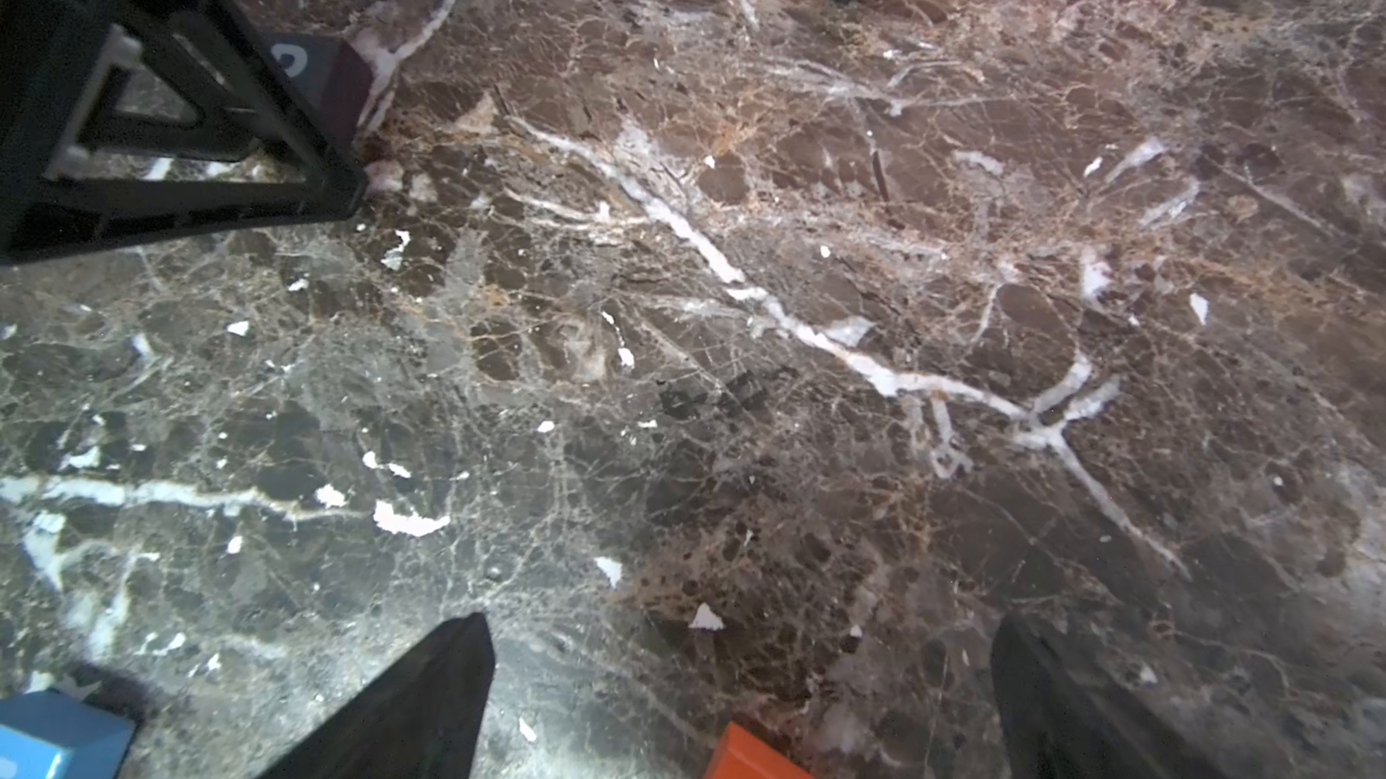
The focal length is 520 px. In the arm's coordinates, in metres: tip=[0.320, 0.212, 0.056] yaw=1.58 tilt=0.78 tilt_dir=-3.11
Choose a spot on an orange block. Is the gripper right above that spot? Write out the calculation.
Orange block: at (751, 774)
Spot straight below the gripper: (742, 609)
Error right in the picture ≈ 0.002 m
Error up in the picture ≈ -0.029 m
Picture right, in the arm's axes = (cos(yaw), sin(yaw)) = (cos(1.58), sin(1.58)) = (-0.009, 1.000)
Picture up, in the arm's axes = (-sin(yaw), cos(yaw)) = (-1.000, -0.009)
Move = error right * picture right + error up * picture up = 0.002 * (-0.009, 1.000) + (-0.029) * (-1.000, -0.009) = (0.029, 0.002) m
Target = tip + move = (0.320, 0.212) + (0.029, 0.002) = (0.349, 0.214) m
Distance to move = sqrt(0.029^2 + 0.002^2) = 0.029 m
Lined up (within 0.02 m)? 0.029 >= 0.02, so no
